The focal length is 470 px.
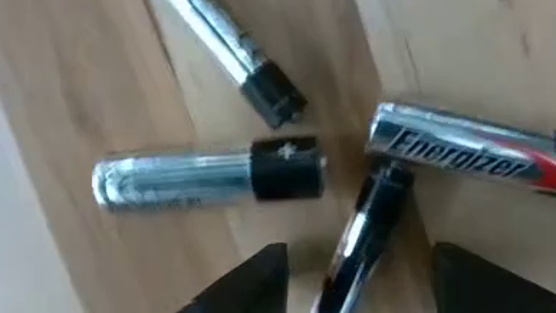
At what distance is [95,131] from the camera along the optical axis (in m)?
0.117

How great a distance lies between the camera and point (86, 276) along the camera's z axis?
121 mm

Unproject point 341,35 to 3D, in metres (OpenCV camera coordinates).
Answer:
(0.014, -0.027, 0.104)

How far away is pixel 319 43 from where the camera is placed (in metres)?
0.105

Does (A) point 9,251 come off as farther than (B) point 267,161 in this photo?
Yes

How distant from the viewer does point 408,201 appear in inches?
4.10

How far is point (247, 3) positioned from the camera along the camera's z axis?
0.352 feet

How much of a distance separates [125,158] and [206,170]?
0.020 m

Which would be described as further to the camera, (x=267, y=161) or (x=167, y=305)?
(x=167, y=305)

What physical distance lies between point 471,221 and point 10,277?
116 millimetres

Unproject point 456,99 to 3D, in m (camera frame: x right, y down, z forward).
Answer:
(0.040, -0.013, 0.101)

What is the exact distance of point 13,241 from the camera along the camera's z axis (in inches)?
4.87

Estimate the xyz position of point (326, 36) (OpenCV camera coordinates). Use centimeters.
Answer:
(1.1, -2.7, 10.5)

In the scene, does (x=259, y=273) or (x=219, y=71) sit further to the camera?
(x=219, y=71)

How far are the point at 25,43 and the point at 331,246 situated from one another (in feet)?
0.286

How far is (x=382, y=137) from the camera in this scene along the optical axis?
0.092m

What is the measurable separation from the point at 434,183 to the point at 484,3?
0.040 meters

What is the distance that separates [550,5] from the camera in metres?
0.095

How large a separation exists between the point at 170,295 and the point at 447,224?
0.229 feet

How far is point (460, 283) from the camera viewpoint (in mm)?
86

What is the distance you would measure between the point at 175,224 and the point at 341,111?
0.048 metres
